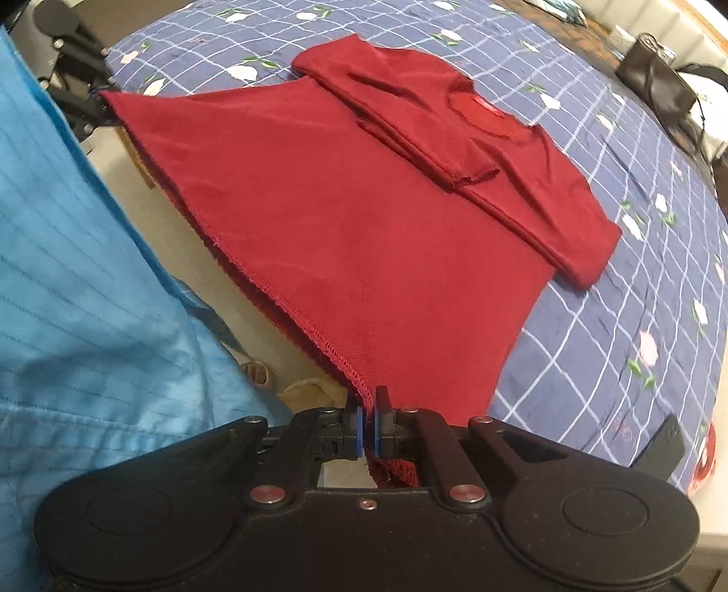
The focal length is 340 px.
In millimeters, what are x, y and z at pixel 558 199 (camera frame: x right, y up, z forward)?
(252, 152, 380)

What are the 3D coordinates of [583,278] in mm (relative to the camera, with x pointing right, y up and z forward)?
(250, 41, 335)

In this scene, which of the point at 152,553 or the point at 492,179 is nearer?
the point at 152,553

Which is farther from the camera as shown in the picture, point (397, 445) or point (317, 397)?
point (317, 397)

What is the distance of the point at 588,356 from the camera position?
32.8cm

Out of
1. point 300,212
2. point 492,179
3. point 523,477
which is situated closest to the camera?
point 523,477

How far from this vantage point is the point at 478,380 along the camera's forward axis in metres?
0.295

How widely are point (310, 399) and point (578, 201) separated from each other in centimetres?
61.7

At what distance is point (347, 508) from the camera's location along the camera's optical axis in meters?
0.053

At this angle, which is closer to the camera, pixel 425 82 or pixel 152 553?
pixel 152 553

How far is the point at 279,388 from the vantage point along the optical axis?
76.8 centimetres

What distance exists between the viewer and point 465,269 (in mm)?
326

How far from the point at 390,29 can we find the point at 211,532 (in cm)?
77.7

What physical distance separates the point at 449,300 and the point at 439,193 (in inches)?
5.07

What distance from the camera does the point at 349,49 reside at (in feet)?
1.386

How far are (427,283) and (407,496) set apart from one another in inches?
10.41

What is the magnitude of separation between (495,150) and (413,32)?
0.403m

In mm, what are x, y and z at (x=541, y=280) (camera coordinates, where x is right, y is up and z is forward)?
(194, 37, 344)

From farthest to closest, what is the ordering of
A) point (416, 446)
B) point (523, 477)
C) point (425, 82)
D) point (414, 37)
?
point (414, 37)
point (425, 82)
point (416, 446)
point (523, 477)

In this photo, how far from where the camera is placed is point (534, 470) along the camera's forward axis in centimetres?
6.0

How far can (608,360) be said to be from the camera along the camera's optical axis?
334 mm

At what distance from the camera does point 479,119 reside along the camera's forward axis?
0.413m

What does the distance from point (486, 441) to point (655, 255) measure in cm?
58.2
